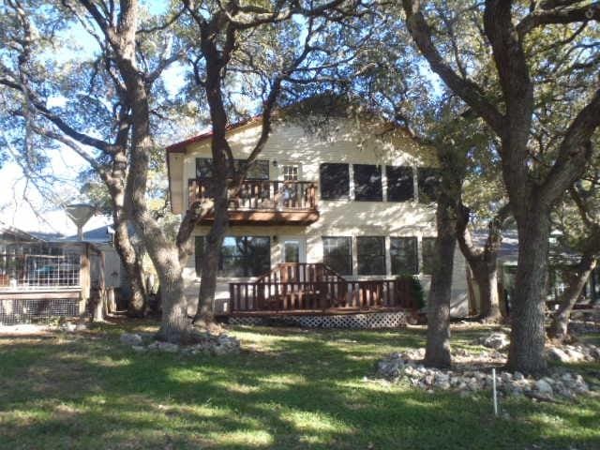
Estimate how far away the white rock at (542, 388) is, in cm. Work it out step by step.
Edges: (536, 387), (552, 387)
Actual span ≈ 21.0 cm
Span in the image = 552 - 536 = 16 px
Focal length ≈ 550 px
Distance = focal length × actual span / span in the image = 550 × 21.0 / 16 = 721.9 cm
